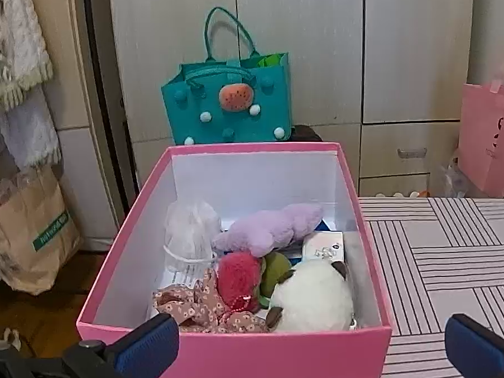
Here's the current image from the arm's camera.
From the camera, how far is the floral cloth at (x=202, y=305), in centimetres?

34 cm from the camera.

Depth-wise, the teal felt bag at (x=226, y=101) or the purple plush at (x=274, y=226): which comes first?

The purple plush, it seems.

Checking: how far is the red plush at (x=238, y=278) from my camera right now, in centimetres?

It's about 37 cm away.

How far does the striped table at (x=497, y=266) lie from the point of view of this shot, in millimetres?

Depth: 455 mm.

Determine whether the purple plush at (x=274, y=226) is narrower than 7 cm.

yes

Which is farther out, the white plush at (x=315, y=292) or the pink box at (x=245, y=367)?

It's the white plush.

